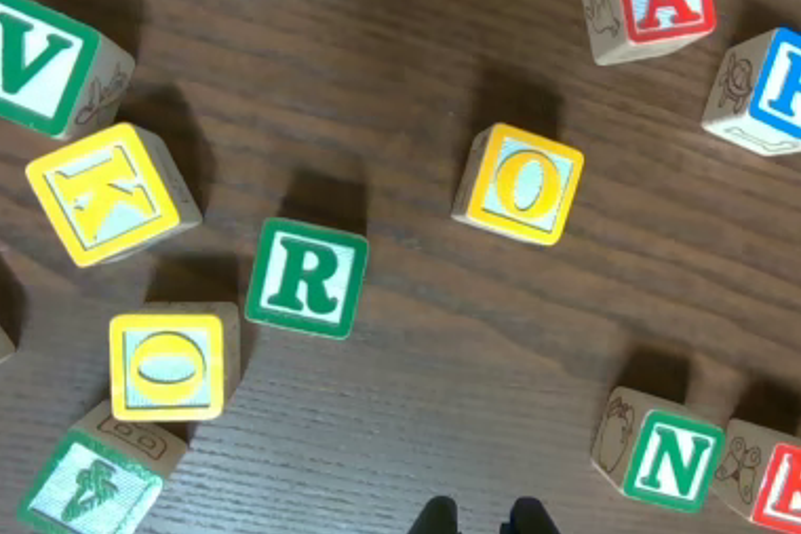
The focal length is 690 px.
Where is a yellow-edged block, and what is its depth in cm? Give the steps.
Location: (108, 184)
Endpoints: (88, 138), (138, 250)
Span in the image = sqrt((138 - 88)^2 + (250 - 138)^2) = 123 px
True span ≈ 3.2 cm
Depth = focal length * true span / span in the image = 690 * 3.2 / 123 = 18.0 cm
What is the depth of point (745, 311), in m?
0.254
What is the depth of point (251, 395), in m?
0.224
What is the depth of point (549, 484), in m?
0.247
